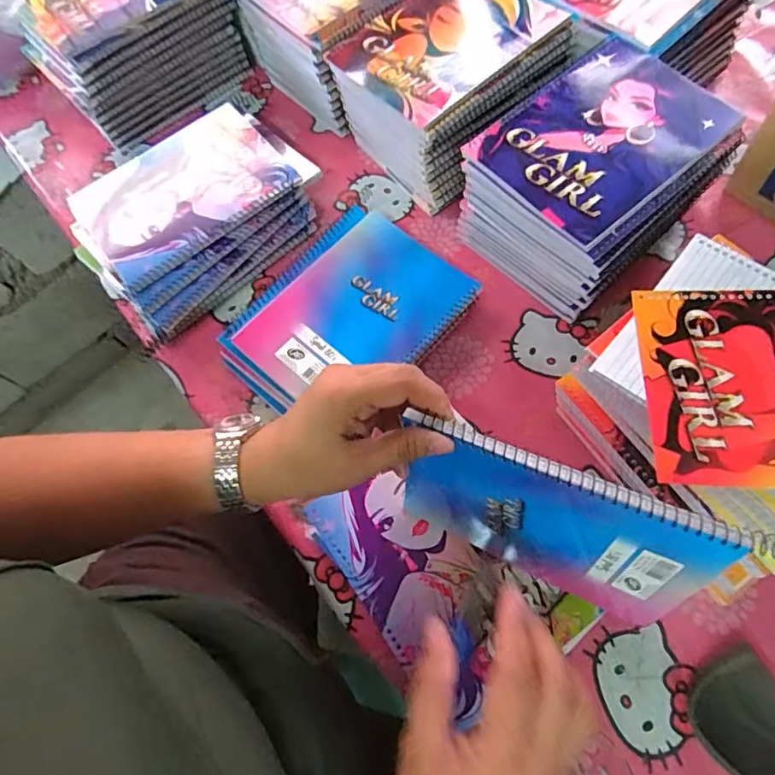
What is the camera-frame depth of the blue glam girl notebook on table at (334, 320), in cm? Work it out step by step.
Opposite edges: (264, 401), (423, 246)
Physical size across the line of sight ≈ 21.7 cm
Apparent size = √((423 - 264)² + (401 - 246)²) = 222 px
Focal length ≈ 530 px
Depth = focal length · physical size / apparent size = 530 · 21.7 / 222 = 51.8 cm
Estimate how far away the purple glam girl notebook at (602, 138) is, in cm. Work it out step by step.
Opposite edges: (527, 220), (679, 74)
Physical size across the line of sight ≈ 18.1 cm
Apparent size = √((679 - 527)² + (220 - 74)²) = 211 px
Depth = focal length · physical size / apparent size = 530 · 18.1 / 211 = 45.5 cm
